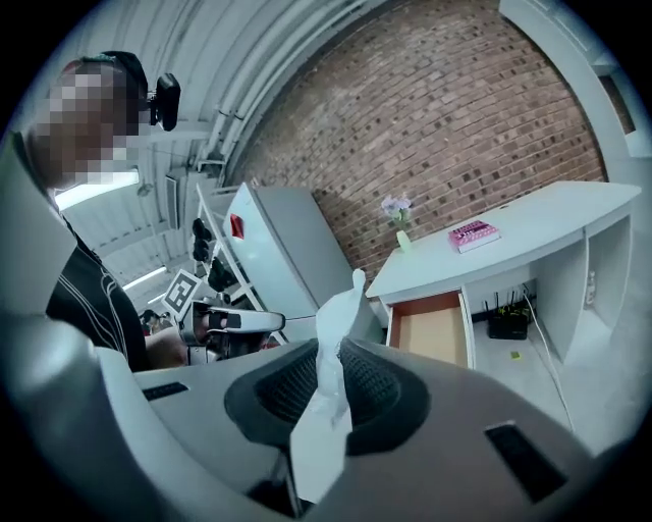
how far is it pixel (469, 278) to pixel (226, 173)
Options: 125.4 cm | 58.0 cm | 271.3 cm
271.3 cm
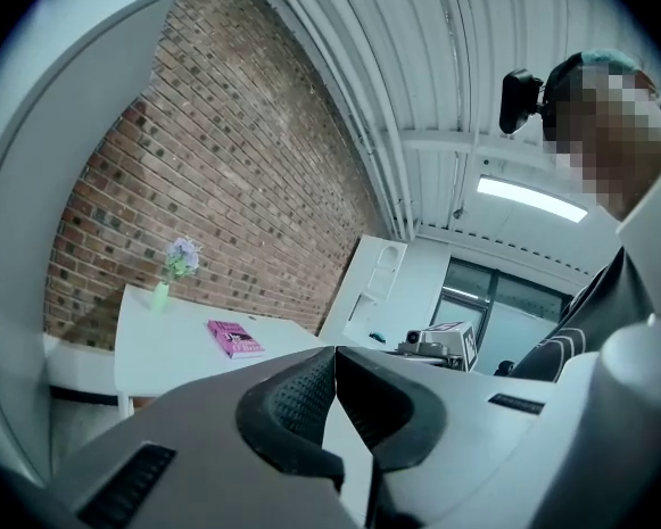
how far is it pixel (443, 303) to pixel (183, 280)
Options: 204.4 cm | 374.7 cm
374.7 cm
